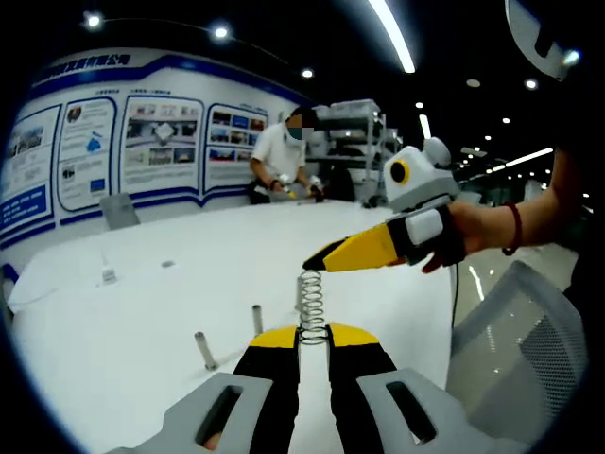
Which object lies further away from the lens, the spot at pixel x=193, y=338 or the table at pixel x=274, y=232? Answer in a sentence.
The more distant is the table at pixel x=274, y=232.
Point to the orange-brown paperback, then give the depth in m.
I can't find the orange-brown paperback in this picture.
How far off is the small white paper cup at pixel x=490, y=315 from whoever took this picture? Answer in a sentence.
I don't see a small white paper cup.
